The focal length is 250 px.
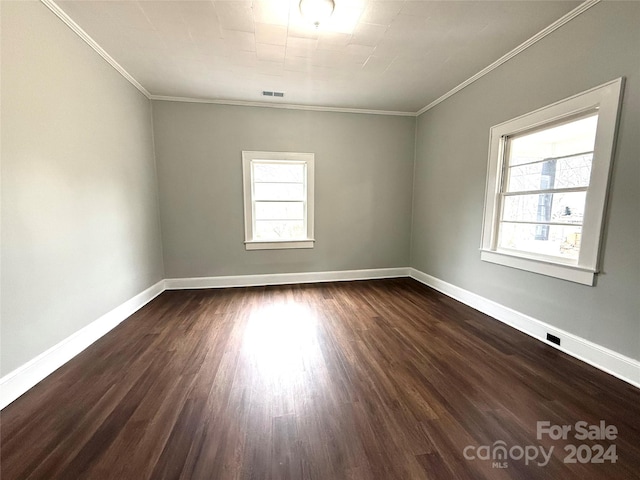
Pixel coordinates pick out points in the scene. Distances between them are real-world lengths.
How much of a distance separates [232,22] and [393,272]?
13.3 ft

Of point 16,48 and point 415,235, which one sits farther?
point 415,235

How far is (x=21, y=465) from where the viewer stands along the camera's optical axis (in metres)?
1.21

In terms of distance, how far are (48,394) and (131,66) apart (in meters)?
3.23

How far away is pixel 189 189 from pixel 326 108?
248 cm

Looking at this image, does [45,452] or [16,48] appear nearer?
[45,452]

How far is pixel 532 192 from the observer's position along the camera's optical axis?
252cm

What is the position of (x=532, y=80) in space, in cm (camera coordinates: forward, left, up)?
(240, -203, 152)

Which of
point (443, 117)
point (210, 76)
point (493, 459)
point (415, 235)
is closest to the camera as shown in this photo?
point (493, 459)

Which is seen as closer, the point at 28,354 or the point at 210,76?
the point at 28,354

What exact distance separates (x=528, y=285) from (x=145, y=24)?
4.30m

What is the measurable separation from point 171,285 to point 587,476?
452 cm

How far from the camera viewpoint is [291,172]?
164 inches

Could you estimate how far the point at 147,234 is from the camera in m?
3.46

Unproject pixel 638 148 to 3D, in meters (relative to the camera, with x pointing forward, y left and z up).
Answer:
(1.73, -2.19, 0.63)

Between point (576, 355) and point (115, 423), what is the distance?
11.2 ft

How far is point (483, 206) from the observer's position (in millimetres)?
3029

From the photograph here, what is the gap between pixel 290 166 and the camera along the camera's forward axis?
4141 millimetres

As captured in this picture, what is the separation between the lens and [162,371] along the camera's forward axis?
1.95m

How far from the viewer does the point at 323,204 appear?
166 inches

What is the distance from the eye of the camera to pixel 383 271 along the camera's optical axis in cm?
455

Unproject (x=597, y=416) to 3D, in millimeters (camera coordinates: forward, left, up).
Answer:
(1512, -1669, -1061)

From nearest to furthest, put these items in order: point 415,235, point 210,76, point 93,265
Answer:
point 93,265 < point 210,76 < point 415,235
